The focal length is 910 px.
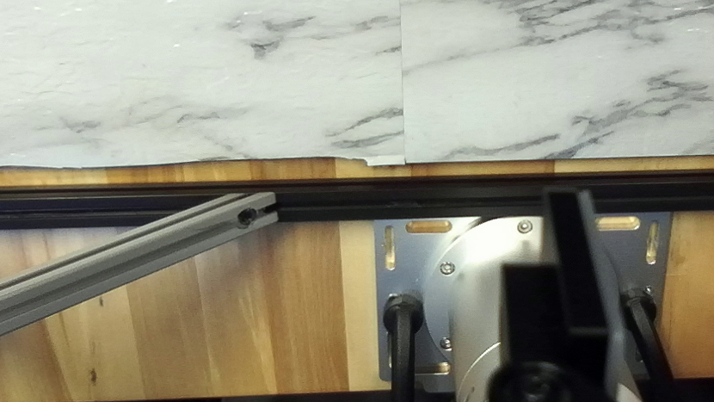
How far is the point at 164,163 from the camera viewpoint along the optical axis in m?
0.548

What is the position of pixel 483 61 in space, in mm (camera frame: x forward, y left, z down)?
(514, -73, -80)

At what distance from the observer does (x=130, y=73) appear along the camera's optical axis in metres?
0.526

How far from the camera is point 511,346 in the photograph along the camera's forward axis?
11.6 centimetres

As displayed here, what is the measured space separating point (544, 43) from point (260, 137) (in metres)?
0.173

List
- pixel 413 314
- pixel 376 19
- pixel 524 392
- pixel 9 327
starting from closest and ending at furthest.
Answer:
pixel 524 392 → pixel 9 327 → pixel 376 19 → pixel 413 314

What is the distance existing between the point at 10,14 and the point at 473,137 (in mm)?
263

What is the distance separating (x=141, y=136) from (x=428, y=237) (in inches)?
7.08

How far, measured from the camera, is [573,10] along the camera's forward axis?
49.9 cm

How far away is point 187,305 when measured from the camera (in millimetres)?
596

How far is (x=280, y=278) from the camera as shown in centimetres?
58.4

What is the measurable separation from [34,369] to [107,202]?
0.470ft

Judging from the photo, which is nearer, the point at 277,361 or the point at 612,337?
the point at 612,337

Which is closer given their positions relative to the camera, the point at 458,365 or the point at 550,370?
the point at 550,370

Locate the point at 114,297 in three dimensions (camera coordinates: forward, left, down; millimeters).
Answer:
(595, 152, 61)

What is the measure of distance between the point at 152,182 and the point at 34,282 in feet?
0.379

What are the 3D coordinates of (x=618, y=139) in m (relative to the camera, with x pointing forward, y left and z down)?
(0.529, -0.156, -0.037)

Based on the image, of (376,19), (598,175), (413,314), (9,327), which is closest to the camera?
(9,327)

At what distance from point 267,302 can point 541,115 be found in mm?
213

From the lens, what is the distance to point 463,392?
0.496 meters

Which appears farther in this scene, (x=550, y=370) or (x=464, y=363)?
(x=464, y=363)

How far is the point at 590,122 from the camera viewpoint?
52.6 centimetres

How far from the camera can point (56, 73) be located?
528 millimetres
